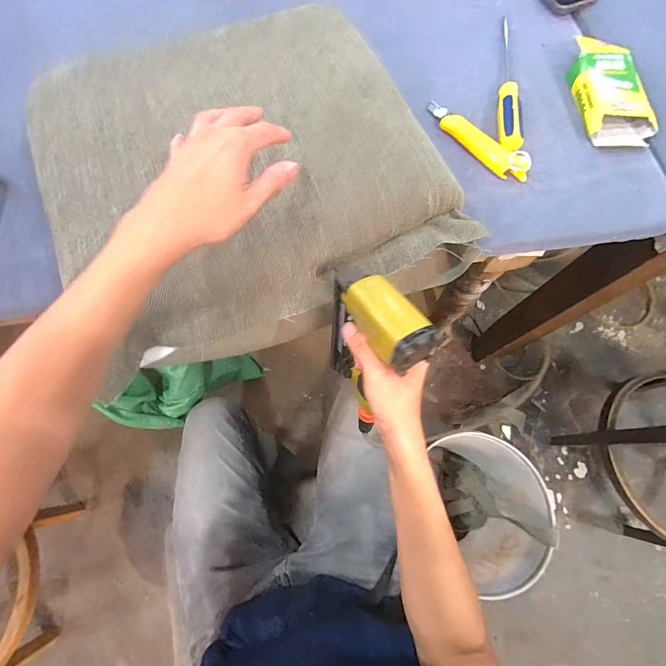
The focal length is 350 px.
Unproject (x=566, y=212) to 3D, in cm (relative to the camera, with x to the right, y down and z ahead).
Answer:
(30.1, -15.6, 44.9)

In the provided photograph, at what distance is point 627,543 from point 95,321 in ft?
4.618

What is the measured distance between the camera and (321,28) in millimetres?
465

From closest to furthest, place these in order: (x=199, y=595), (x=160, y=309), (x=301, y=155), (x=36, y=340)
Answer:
1. (x=36, y=340)
2. (x=160, y=309)
3. (x=301, y=155)
4. (x=199, y=595)

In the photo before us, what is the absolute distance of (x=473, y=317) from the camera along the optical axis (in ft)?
4.163

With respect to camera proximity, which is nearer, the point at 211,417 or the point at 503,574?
the point at 211,417

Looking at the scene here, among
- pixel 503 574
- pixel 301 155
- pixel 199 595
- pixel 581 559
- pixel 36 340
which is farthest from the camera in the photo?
pixel 581 559

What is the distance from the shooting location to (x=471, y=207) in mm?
459

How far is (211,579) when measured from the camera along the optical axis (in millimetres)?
506

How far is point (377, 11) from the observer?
0.580 m

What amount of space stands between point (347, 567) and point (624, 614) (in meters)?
1.024

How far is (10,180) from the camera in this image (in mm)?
466

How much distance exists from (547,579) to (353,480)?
0.878 meters

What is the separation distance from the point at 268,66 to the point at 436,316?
23.94 inches

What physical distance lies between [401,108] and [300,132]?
5.07 inches

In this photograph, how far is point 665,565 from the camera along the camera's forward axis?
98.7 cm

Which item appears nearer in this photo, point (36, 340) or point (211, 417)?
point (36, 340)

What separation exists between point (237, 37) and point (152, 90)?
14.0 centimetres

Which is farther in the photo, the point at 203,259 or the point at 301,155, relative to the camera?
the point at 301,155

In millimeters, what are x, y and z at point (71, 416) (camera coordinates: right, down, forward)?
(-176, 56, 235)

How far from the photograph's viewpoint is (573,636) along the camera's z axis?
0.953m

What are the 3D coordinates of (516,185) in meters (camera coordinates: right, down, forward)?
(0.244, -0.197, 0.463)

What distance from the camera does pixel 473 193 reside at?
46.5cm
